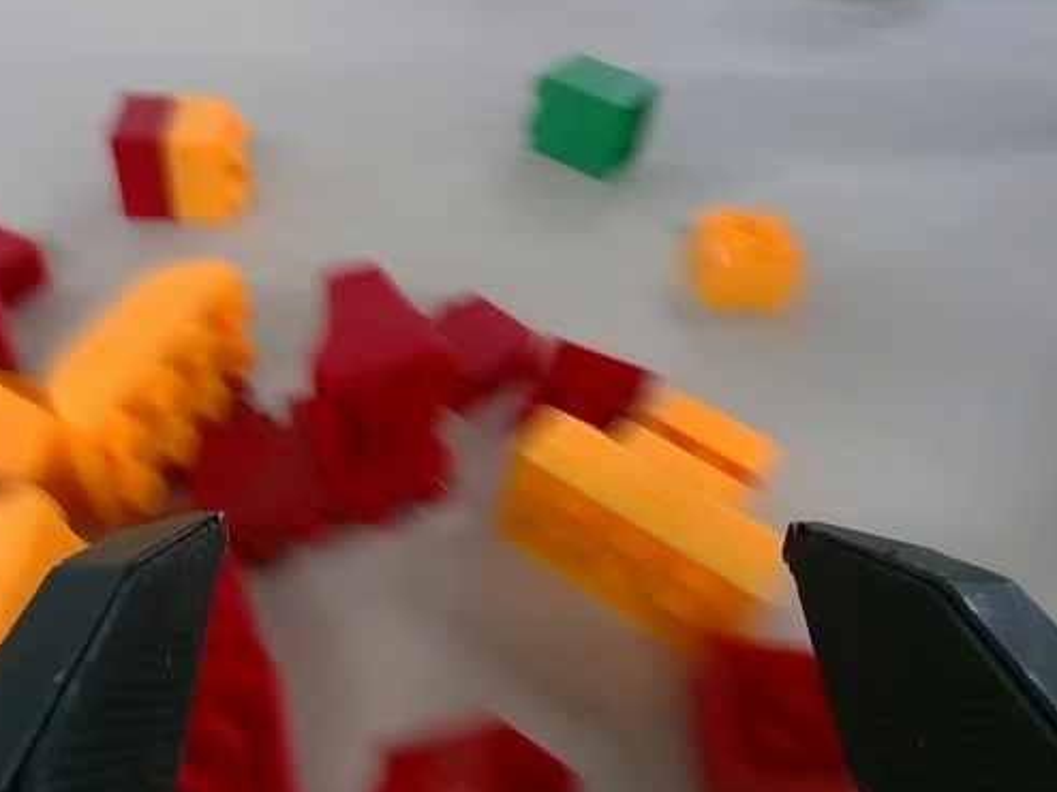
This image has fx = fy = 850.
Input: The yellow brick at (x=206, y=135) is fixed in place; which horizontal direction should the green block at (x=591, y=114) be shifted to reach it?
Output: left
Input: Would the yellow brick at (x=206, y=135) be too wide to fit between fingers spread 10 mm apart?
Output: yes
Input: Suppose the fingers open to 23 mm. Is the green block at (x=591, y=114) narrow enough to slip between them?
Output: no
